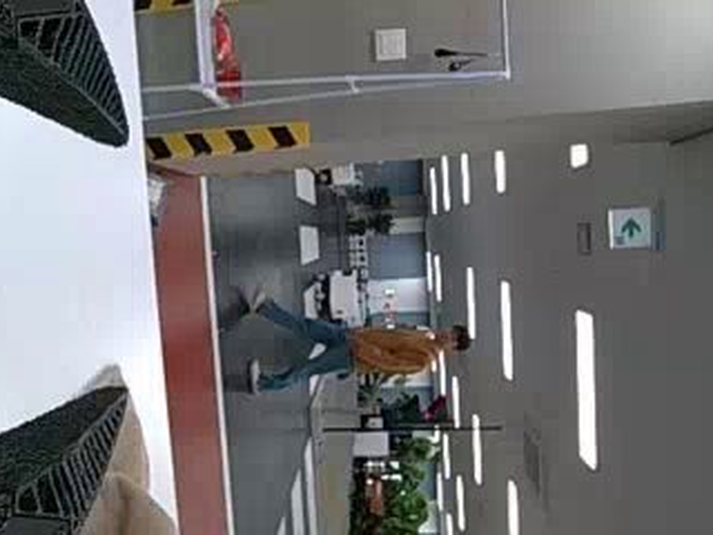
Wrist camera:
1. What is the distance between the camera and the spot at pixel (206, 117) (metres)? Leave out the unit.
2.03
2. does the spot at pixel (689, 295) sit closer to the lens than the spot at pixel (366, 47) does
(Y/N)
N
3. Measure how much further back the spot at pixel (179, 284) is relative to the spot at pixel (364, 119). Report lengths in metres. Leave out the unit.
0.56
